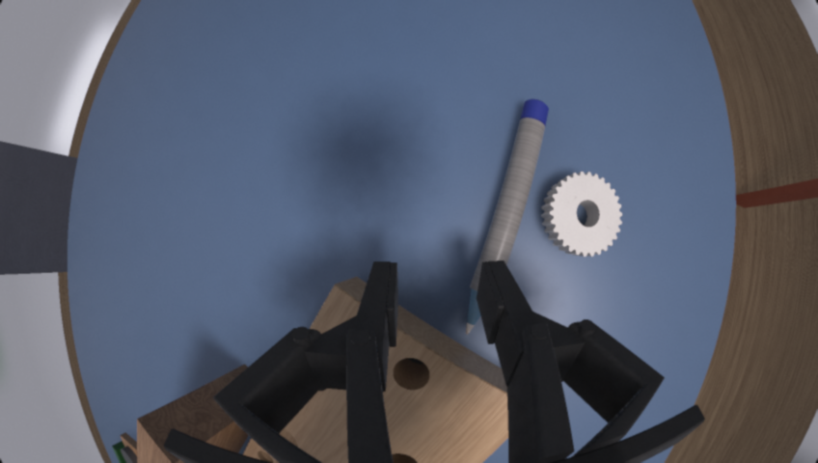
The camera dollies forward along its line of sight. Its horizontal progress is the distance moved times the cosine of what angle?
Approximately 81°
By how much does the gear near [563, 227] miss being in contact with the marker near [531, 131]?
Approximately 10mm
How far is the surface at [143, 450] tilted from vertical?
Approximately 90°
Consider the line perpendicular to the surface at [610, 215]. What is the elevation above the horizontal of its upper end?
Approximately 90°
